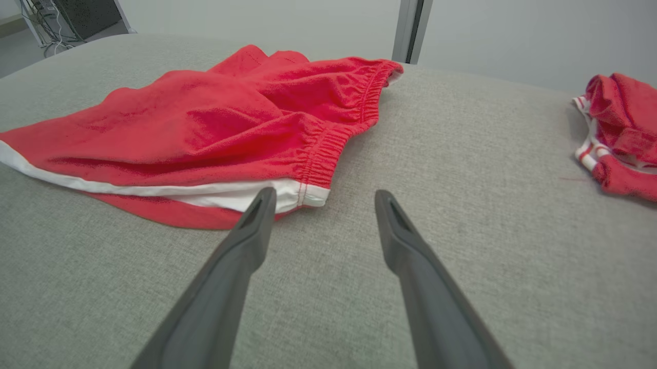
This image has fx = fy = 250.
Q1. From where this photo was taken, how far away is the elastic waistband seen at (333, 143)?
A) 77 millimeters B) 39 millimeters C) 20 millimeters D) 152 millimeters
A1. D) 152 millimeters

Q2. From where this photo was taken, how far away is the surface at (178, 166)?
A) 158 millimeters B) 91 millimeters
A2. A) 158 millimeters

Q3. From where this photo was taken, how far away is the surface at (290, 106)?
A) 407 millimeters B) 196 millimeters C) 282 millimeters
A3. B) 196 millimeters

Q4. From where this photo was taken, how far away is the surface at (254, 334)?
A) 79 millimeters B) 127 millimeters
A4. B) 127 millimeters

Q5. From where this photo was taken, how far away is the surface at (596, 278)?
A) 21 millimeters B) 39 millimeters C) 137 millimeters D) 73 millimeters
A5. C) 137 millimeters

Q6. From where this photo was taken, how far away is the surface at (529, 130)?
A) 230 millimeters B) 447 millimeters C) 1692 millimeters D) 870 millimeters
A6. A) 230 millimeters

